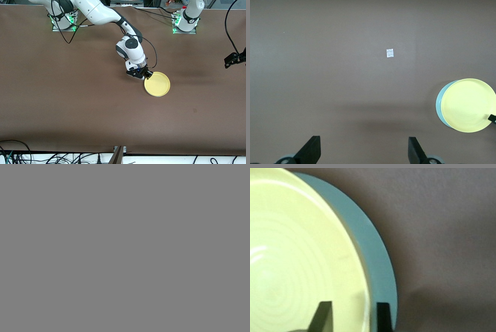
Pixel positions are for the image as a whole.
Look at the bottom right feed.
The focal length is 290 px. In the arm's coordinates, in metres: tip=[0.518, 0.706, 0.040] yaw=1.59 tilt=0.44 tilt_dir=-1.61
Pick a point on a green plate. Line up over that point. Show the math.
Green plate: pixel (376, 259)
Where the gripper would land: (370, 307)
Gap right in the image ≈ -0.002 m
Gap up in the image ≈ 0.027 m
Image right, in the arm's axes = (cos(yaw), sin(yaw)) = (cos(1.59), sin(1.59)) = (-0.019, 1.000)
Image up, in the arm's axes = (-sin(yaw), cos(yaw)) = (-1.000, -0.019)
Move = gap right × image right + gap up × image up = -0.002 × (-0.019, 1.000) + 0.027 × (-1.000, -0.019) = (-0.027, -0.003) m
Goal = tip + move = (0.518, 0.706) + (-0.027, -0.003) = (0.491, 0.703) m
Distance to move = √((-0.027)² + (-0.003)²) = 0.027 m
Lined up before the move (within 0.02 m)? 0.027 ≥ 0.02, so no
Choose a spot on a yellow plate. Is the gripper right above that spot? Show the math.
Yellow plate: pixel (262, 267)
Where the gripper would land: (370, 307)
Gap right in the image ≈ -0.106 m
Gap up in the image ≈ 0.012 m
Image right, in the arm's axes = (cos(yaw), sin(yaw)) = (cos(1.59), sin(1.59)) = (-0.019, 1.000)
Image up, in the arm's axes = (-sin(yaw), cos(yaw)) = (-1.000, -0.019)
Move = gap right × image right + gap up × image up = -0.106 × (-0.019, 1.000) + 0.012 × (-1.000, -0.019) = (-0.010, -0.106) m
Goal = tip + move = (0.518, 0.706) + (-0.010, -0.106) = (0.508, 0.600) m
Distance to move = √((-0.010)² + (-0.106)²) = 0.106 m
Lined up (within 0.02 m)? 0.106 ≥ 0.02, so no
